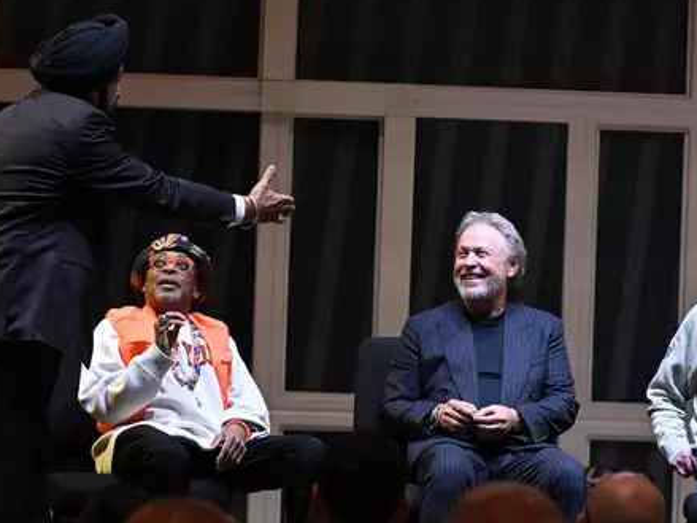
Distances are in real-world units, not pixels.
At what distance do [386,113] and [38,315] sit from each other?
3.51 metres

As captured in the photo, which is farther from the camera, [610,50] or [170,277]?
[610,50]

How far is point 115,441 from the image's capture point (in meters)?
8.26

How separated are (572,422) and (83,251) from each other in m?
1.94

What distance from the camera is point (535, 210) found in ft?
34.6

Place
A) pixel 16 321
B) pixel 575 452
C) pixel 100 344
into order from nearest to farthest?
pixel 16 321
pixel 100 344
pixel 575 452

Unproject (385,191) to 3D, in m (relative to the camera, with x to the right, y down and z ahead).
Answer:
(0.12, -0.24, 10.45)

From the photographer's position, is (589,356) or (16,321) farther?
(589,356)

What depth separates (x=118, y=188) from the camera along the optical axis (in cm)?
736

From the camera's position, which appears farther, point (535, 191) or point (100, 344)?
point (535, 191)

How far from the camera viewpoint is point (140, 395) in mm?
8225

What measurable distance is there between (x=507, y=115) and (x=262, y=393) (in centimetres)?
126

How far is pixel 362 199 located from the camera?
1055 cm

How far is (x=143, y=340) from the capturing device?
863 centimetres

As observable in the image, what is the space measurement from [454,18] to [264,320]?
4.04ft

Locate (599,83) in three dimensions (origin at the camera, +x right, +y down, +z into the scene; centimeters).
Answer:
(86, -61, 1054)

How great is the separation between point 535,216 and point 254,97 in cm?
105

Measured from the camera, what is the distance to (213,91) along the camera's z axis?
10.4 meters

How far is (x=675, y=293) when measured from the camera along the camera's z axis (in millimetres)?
10536

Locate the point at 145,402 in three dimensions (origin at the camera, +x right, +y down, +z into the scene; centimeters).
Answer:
(-55, 38, 828)

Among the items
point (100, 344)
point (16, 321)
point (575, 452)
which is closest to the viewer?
point (16, 321)

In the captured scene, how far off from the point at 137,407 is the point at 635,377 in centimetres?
273

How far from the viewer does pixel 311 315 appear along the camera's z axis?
415 inches
